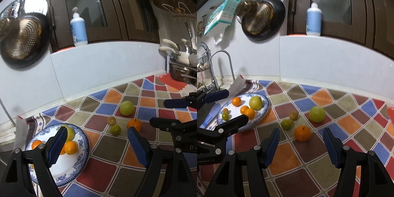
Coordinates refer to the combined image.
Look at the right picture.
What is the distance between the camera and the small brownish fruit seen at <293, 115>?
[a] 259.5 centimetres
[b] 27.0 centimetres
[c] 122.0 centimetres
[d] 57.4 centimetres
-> b
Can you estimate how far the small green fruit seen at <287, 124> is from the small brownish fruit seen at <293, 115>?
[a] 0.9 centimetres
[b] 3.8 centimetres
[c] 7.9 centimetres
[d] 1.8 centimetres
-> b
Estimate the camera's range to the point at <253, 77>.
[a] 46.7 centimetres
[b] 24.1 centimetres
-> a
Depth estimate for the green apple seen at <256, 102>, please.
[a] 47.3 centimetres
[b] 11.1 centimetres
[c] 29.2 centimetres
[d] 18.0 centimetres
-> c
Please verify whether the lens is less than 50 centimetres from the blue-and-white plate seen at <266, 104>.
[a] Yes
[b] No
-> a
